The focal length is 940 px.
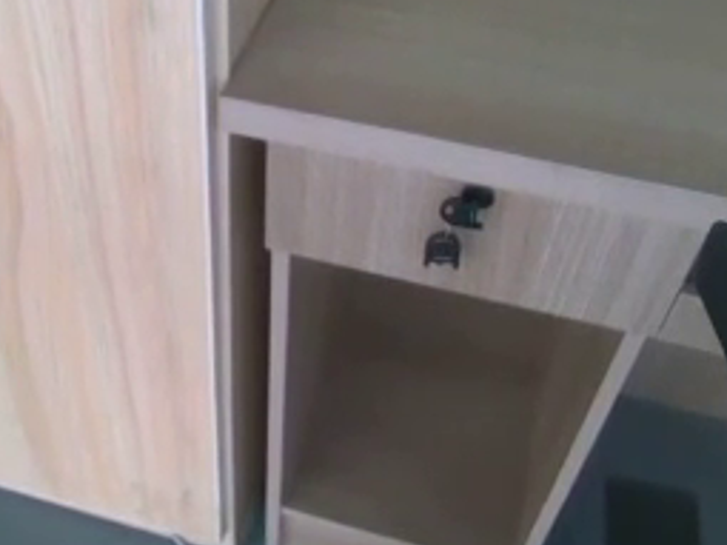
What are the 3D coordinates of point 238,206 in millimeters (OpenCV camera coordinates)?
(-89, -44, 639)

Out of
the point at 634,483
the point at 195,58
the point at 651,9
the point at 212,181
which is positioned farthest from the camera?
the point at 634,483

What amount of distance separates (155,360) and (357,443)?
0.316 m

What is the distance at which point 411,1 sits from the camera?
0.643 meters

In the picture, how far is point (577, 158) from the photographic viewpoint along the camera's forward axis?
1.811 feet

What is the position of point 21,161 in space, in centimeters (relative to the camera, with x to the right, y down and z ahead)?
(-23.6, -7.6, 61.9)

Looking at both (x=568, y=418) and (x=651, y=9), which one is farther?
(x=568, y=418)

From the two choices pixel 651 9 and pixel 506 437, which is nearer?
pixel 651 9

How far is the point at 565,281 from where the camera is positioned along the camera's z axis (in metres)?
0.622

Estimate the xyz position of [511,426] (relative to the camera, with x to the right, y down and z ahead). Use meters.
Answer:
(0.155, 0.168, 1.030)

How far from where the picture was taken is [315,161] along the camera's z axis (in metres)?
0.586

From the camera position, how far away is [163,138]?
1.917 feet

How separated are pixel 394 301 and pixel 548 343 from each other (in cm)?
18.2

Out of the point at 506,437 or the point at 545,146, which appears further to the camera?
the point at 506,437

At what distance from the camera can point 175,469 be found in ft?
2.800

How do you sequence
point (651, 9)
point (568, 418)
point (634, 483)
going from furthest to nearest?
point (634, 483), point (568, 418), point (651, 9)

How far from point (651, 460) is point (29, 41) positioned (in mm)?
869

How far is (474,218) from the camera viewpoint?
585 millimetres

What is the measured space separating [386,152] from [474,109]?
61mm

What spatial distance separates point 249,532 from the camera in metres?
0.988

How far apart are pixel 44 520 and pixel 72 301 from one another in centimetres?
41.6

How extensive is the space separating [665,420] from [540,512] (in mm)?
376

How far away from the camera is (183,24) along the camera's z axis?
20.66 inches
